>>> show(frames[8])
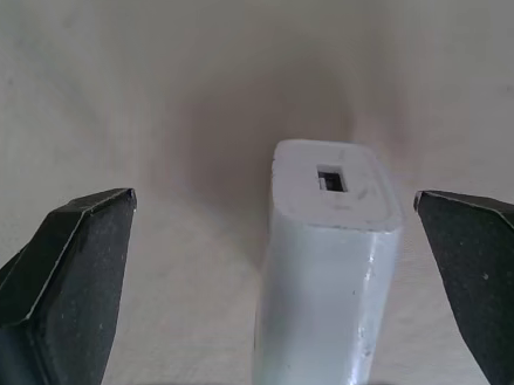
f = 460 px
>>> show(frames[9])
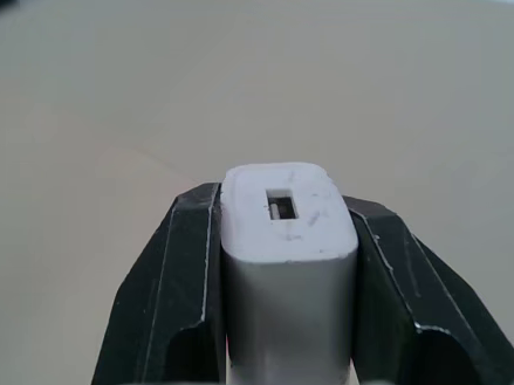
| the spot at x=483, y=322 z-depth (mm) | 63 |
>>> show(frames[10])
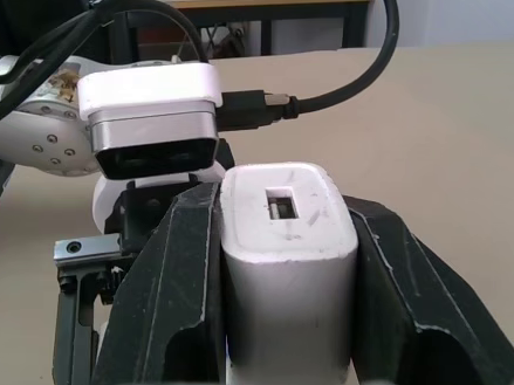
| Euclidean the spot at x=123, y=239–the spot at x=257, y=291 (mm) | 122 |
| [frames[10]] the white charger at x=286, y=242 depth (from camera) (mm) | 73 |
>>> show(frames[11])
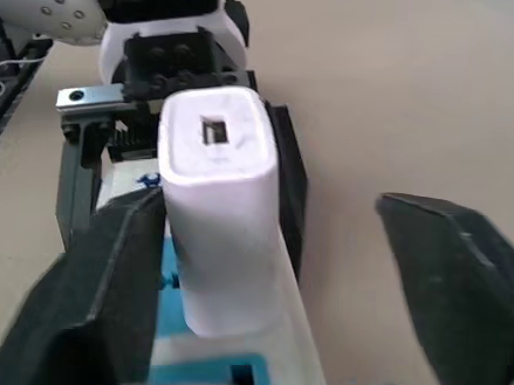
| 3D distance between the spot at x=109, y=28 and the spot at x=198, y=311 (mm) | 137 |
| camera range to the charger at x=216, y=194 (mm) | 91 |
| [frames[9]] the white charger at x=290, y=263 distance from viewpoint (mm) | 70 |
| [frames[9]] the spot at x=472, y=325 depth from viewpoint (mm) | 63 |
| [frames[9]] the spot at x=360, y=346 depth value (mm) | 76 |
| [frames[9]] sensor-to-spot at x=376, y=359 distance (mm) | 70 |
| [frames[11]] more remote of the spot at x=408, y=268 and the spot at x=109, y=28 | spot at x=109, y=28 |
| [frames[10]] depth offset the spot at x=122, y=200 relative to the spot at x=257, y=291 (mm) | 120 |
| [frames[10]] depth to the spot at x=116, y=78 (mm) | 146 |
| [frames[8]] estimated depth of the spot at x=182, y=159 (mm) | 113 |
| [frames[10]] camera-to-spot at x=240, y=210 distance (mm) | 80 |
